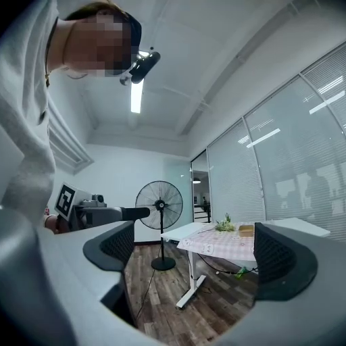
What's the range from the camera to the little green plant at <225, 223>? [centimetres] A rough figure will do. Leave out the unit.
77
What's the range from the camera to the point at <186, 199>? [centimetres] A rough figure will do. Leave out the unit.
277
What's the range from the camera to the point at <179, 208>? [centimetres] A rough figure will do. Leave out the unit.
165
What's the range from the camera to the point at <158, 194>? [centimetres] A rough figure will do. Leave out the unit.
168
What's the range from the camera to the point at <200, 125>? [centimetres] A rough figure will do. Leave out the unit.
273
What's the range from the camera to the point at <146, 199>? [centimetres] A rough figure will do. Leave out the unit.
162
